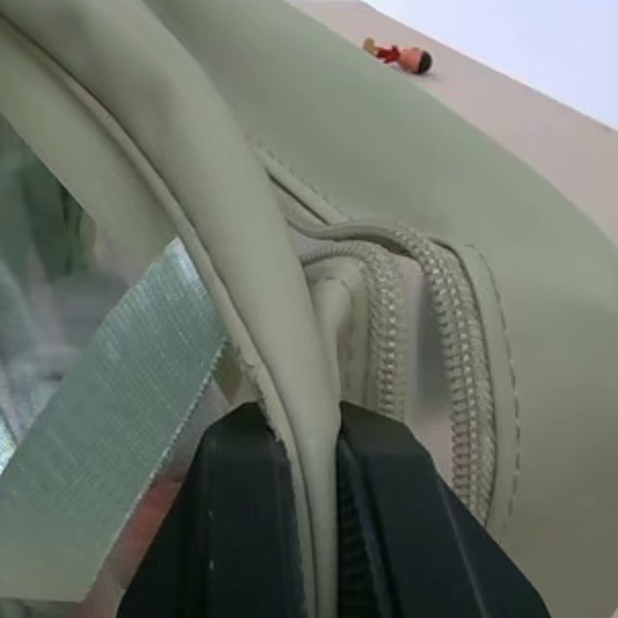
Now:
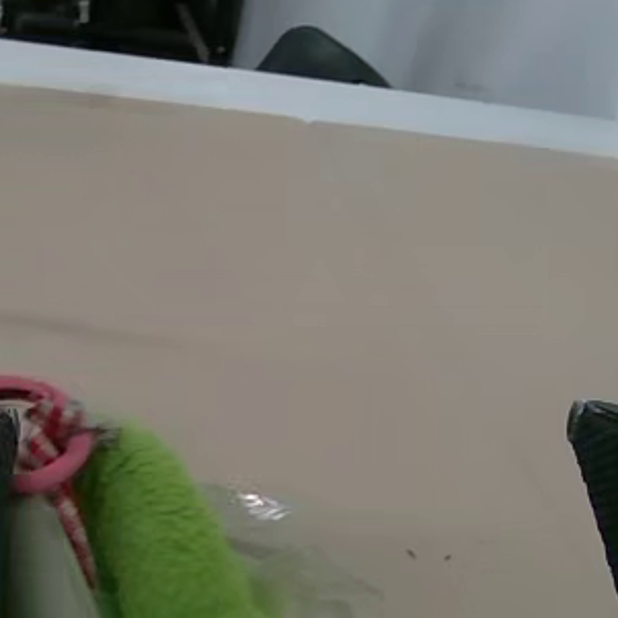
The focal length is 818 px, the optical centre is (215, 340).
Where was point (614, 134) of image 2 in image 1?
out of view
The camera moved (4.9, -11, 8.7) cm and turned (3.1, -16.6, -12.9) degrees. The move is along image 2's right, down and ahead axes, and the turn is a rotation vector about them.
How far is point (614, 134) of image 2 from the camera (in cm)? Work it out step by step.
Same point in image 1: out of view, so can't triangulate
Depth by eye ≈ 83.4 cm
